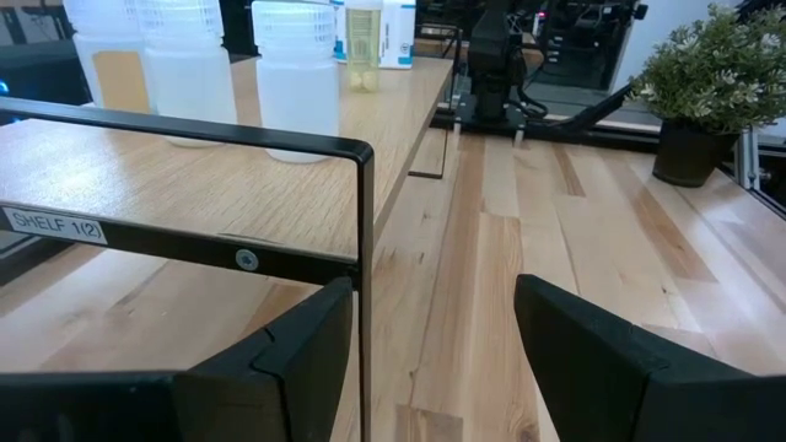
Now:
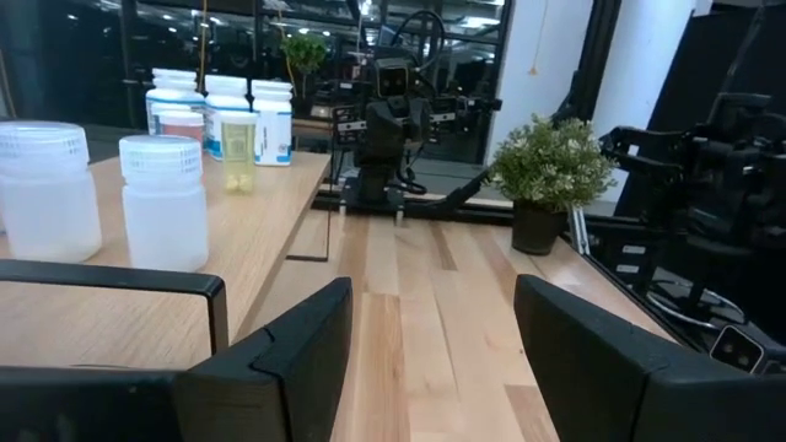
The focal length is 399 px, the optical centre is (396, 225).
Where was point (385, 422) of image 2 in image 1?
[504, 343]
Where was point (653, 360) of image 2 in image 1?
on the gripper
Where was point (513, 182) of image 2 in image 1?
[669, 95]
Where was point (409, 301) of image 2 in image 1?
[531, 224]
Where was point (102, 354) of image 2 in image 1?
[245, 227]
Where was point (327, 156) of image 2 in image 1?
[449, 60]
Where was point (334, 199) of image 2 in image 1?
[449, 116]
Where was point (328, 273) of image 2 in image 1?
[443, 191]
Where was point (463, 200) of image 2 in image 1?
[595, 120]
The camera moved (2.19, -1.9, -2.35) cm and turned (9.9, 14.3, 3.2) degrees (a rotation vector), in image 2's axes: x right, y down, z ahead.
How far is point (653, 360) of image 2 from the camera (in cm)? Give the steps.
Same point in image 1: it moves with the camera, so can't triangulate
Depth by eye ≈ 6.1 cm
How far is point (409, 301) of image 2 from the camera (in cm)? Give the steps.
Same point in image 1: (531, 224)
Lens distortion: small
Corrected for the turn = (531, 224) rotated by (-9.9, -14.3, -3.2) degrees = (429, 288)
Parallax in x = 429 - 409 = 20 px
Pixels from centre = 429 - 396 = 33 px
Depth = (focal length · move right - pixels from centre · move ahead) / parallax = (399 · 2.19 - 33 · (-2.35)) / 20 = (873.81 - (-77.55)) / 20 = 951.36 / 20 = 47.6 cm
